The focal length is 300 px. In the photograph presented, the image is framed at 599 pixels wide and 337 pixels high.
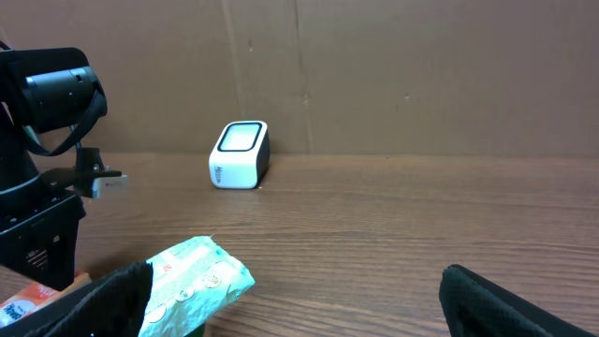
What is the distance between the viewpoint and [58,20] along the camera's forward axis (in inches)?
26.81

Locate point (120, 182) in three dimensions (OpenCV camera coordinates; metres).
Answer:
(-0.197, 0.016, 0.336)

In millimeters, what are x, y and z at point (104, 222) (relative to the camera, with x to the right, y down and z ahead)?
(-309, 88, 484)

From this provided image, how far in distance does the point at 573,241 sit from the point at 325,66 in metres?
0.440

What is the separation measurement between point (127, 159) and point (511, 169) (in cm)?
80.9

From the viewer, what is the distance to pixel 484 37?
48.1cm

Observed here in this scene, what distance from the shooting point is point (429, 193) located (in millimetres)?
464

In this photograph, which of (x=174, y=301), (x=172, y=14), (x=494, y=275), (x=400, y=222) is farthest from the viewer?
(x=172, y=14)

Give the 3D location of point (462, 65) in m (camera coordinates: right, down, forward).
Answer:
(0.279, -0.170, 0.507)

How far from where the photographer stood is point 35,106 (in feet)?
0.811

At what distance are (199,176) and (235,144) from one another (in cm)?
11.9

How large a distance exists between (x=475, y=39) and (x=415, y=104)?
0.135 m

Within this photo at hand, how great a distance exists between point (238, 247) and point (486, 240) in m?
0.306

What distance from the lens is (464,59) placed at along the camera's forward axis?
19.73 inches

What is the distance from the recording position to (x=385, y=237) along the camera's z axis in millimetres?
384

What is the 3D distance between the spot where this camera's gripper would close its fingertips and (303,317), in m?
0.225

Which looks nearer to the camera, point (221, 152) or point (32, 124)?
point (32, 124)

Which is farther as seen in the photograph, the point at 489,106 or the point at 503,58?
the point at 489,106

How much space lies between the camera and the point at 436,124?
0.557 m

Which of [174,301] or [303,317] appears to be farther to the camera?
[303,317]

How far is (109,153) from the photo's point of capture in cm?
79.4

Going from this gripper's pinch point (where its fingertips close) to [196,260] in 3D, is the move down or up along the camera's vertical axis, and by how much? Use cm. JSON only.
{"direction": "down", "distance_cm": 3.4}

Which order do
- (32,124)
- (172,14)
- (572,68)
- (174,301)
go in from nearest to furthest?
(174,301) < (32,124) < (572,68) < (172,14)

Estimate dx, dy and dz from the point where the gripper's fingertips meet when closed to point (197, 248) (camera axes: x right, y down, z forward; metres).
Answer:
(-0.077, 0.028, 0.141)

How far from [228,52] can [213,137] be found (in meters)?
0.195

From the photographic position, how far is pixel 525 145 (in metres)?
0.531

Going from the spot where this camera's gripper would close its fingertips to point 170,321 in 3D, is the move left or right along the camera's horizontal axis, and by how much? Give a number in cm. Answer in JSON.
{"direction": "left", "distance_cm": 8.1}
